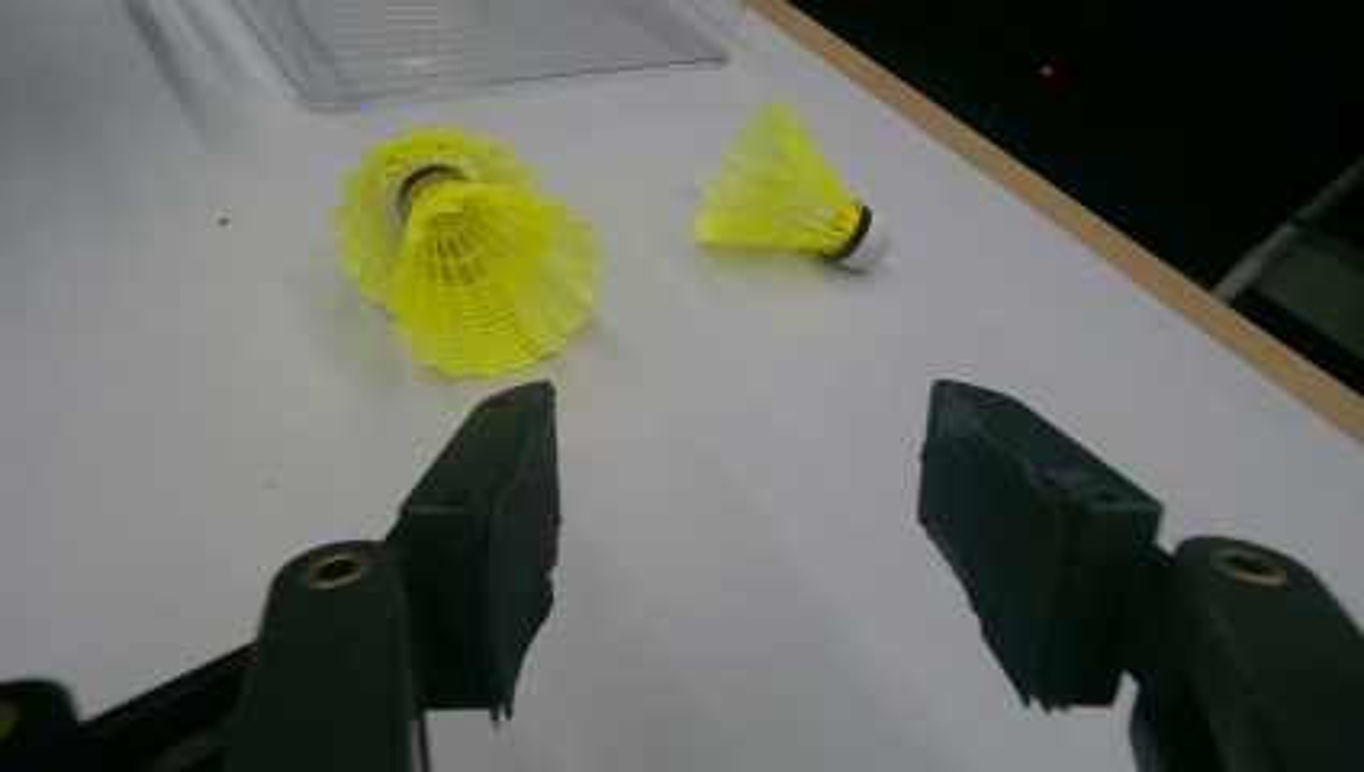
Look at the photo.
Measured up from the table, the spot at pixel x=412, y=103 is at 0.0 centimetres.
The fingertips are 9.0 centimetres off the table.
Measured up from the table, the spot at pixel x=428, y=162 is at 4.1 centimetres.
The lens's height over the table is 17.4 centimetres.
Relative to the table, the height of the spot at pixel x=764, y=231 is 1.6 centimetres.
